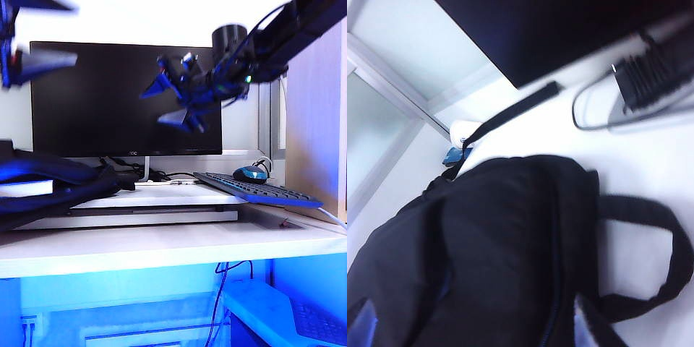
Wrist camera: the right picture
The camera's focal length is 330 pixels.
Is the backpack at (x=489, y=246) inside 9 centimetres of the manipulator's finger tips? no
